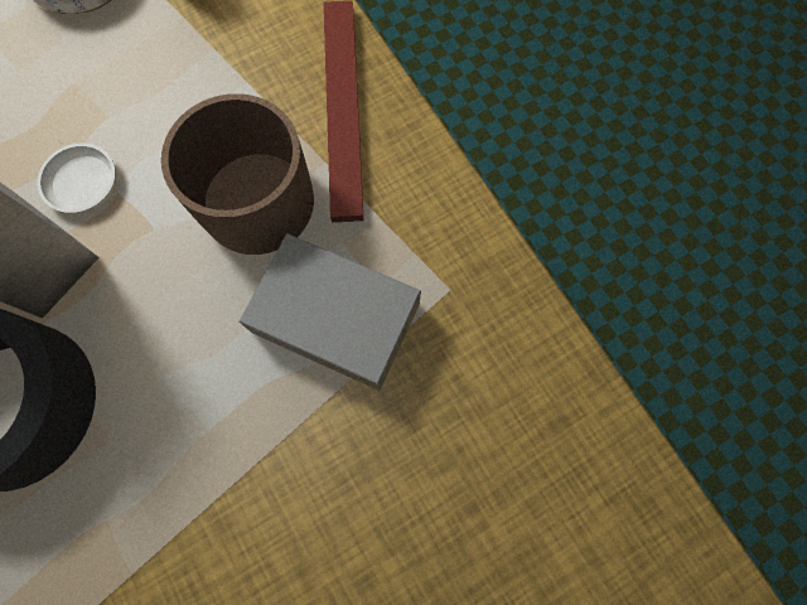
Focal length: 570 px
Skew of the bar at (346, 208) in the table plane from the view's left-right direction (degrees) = 86°
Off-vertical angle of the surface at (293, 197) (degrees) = 0°
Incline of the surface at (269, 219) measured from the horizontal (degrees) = 90°
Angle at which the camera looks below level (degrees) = 74°
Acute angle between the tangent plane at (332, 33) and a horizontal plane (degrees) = 0°
